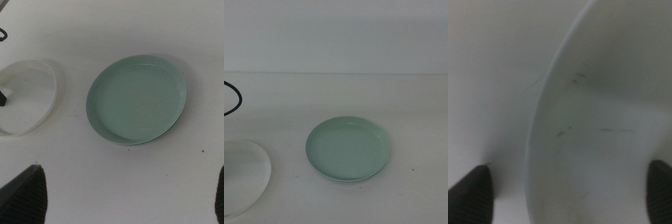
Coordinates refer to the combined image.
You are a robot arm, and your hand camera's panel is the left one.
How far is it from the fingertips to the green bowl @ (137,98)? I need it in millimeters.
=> Around 412 mm, I'd say.
